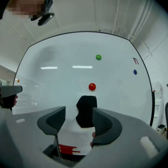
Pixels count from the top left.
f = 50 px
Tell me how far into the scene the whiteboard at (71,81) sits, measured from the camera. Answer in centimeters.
21.2 cm.
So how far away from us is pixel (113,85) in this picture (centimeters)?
21.5 cm.
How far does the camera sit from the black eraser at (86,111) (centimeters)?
18.0 cm.
